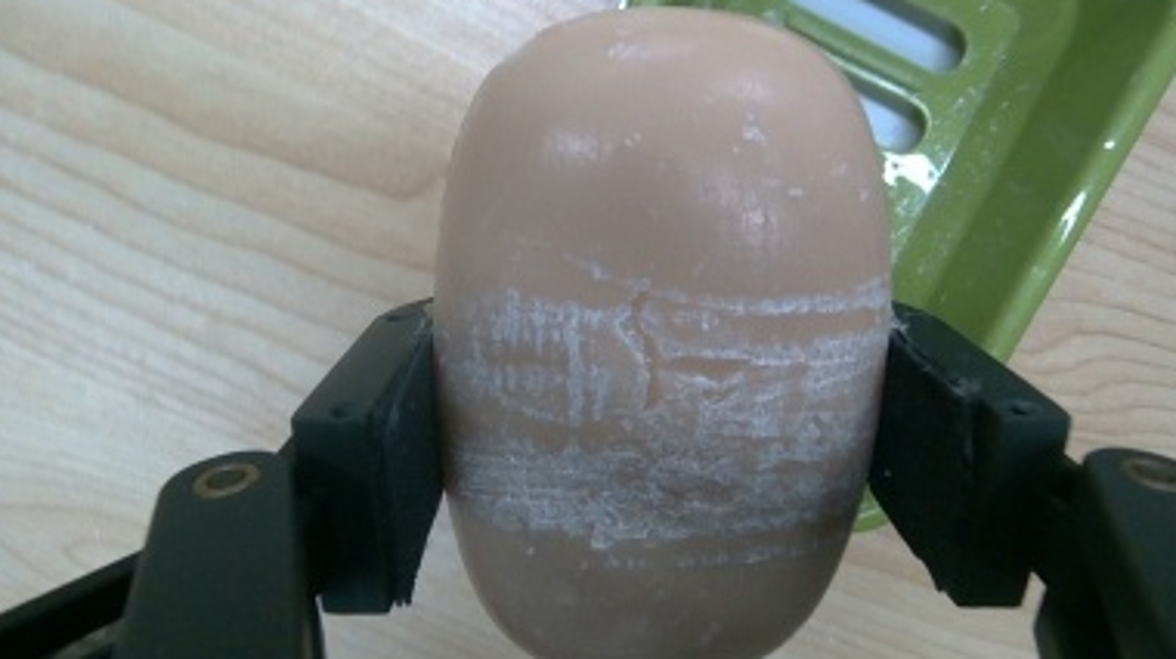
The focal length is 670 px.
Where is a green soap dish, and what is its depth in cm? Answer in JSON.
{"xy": [1010, 54], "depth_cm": 13.5}
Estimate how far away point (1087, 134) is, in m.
0.12
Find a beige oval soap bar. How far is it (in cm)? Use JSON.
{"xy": [663, 270], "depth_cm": 6.9}
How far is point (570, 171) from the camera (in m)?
0.07
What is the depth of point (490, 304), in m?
0.07
